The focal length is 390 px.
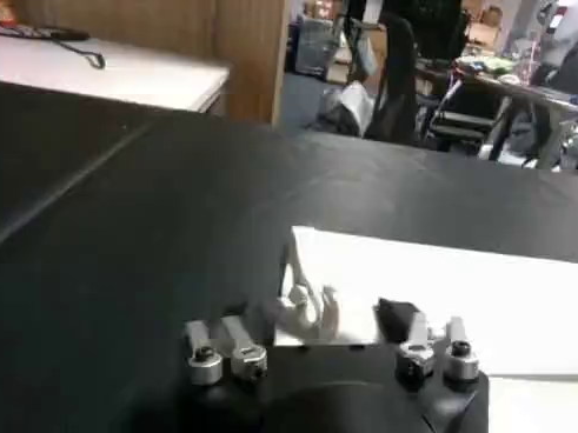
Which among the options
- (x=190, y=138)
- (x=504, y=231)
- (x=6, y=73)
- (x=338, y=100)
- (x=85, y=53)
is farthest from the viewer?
(x=338, y=100)

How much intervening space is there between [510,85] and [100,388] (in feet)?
6.73

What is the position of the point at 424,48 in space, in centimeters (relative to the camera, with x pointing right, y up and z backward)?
(79.6, 98.3, -224.2)

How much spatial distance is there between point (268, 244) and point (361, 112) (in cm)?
331.5

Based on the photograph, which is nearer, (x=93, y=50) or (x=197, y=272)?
(x=197, y=272)

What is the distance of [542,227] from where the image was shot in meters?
0.40

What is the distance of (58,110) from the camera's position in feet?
1.64

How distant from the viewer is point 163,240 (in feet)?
0.94

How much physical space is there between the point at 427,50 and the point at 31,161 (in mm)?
2337

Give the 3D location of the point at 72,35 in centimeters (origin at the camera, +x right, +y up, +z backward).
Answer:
(-56.4, 47.1, -102.6)

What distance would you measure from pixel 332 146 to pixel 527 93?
1.55 m

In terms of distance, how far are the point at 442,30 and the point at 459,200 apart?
2.07 m

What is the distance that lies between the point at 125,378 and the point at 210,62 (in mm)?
990

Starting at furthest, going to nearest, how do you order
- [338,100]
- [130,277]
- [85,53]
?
[338,100]
[85,53]
[130,277]

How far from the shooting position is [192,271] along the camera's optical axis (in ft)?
0.86

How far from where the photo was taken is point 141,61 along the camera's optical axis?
3.008 feet

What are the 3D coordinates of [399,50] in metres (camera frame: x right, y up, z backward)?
(0.452, 0.678, -1.562)

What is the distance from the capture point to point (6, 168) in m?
0.34

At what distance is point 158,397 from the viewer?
0.18m

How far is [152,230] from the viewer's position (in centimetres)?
29.7

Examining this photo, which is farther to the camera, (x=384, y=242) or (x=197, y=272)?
(x=384, y=242)

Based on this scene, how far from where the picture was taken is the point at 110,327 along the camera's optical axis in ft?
0.69

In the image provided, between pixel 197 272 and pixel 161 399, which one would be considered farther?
pixel 197 272
